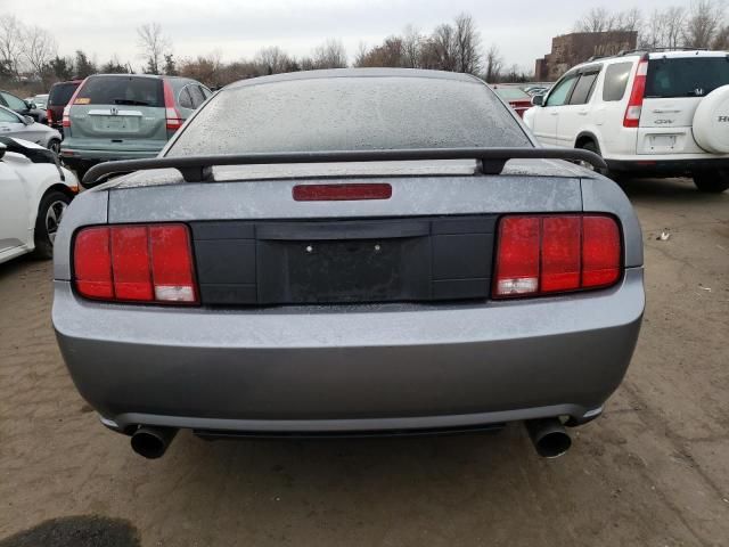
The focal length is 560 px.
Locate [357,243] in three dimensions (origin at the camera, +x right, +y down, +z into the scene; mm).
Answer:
(-23, -93, 1729)

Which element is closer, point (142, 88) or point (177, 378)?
point (177, 378)

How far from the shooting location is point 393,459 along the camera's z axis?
2.50m

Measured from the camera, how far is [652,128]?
7184mm

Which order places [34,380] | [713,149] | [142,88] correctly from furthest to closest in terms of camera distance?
1. [142,88]
2. [713,149]
3. [34,380]

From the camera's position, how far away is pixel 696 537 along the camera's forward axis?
201cm

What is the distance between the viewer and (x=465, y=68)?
52375 millimetres

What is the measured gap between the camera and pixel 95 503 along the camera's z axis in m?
2.25

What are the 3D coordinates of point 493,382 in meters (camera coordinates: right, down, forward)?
(0.40, 0.33, 1.72)

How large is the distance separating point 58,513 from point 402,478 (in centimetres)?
137

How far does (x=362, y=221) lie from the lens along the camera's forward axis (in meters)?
1.72

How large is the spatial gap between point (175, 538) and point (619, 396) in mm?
2266

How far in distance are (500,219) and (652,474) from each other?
1.41 metres

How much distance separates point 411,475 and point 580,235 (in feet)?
4.10

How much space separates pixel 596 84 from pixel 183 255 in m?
7.88

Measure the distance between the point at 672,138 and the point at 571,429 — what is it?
5932 mm

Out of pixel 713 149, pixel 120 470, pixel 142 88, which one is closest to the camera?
pixel 120 470

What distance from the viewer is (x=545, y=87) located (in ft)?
77.9

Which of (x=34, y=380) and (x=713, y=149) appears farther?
(x=713, y=149)

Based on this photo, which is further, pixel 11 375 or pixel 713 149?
pixel 713 149

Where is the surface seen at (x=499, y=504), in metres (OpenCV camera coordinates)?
(0.53, 0.91, 2.21)

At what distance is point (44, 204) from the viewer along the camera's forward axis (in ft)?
17.9

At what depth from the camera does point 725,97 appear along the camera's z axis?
6656 millimetres
